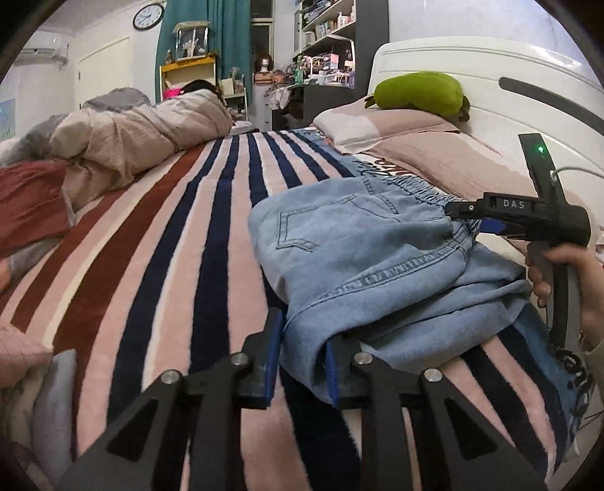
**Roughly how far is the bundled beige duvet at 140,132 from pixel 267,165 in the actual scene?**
0.403 metres

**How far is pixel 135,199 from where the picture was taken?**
0.402 metres

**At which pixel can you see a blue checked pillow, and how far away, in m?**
I can't see the blue checked pillow here.

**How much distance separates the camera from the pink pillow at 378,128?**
0.632 metres

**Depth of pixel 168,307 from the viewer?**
0.185 metres

